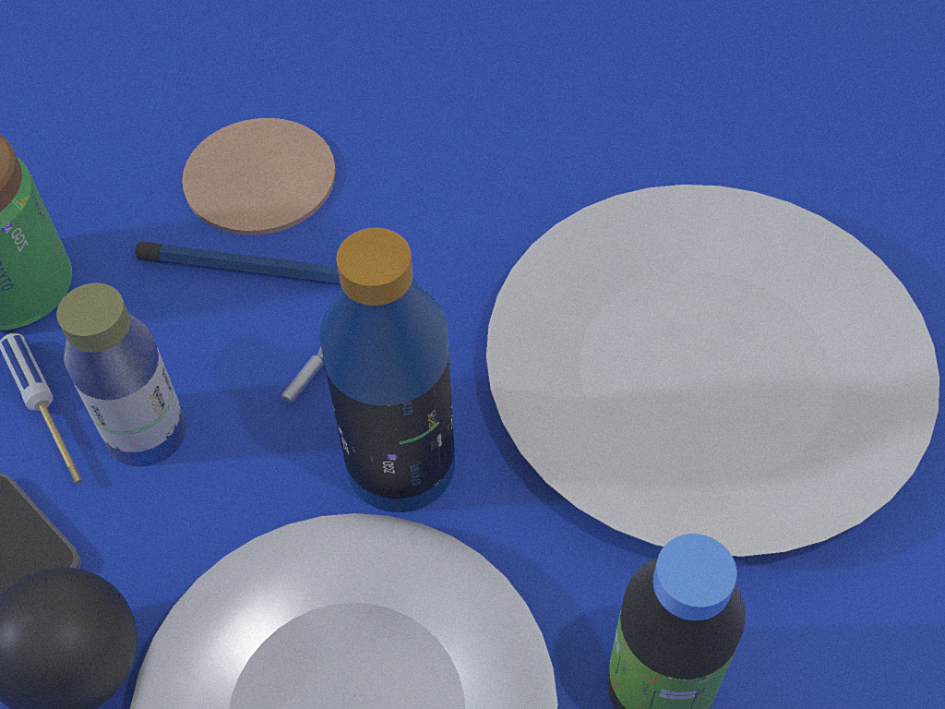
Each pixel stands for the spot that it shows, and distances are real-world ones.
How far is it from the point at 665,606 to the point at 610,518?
124 millimetres

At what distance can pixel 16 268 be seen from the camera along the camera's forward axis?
646mm

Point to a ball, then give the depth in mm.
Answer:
(64, 641), 515 mm

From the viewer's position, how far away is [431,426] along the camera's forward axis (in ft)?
1.84

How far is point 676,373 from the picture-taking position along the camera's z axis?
25.85 inches

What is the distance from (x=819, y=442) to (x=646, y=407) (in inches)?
3.54

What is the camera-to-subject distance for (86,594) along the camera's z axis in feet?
1.74

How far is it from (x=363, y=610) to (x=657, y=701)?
5.84 inches

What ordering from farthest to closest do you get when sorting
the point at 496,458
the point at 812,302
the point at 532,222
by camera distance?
the point at 532,222 > the point at 812,302 > the point at 496,458

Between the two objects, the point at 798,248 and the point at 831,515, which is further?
the point at 798,248

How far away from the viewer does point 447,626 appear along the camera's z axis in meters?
0.57

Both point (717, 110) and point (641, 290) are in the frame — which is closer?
point (641, 290)

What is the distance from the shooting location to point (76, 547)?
60.9cm

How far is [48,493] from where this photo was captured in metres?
0.63

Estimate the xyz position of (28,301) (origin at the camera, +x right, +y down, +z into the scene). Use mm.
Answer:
(-242, -29, 667)

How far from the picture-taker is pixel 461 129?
0.77 metres

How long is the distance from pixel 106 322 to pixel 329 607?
6.66 inches

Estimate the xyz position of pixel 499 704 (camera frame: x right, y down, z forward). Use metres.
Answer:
(0.012, 0.157, 0.550)
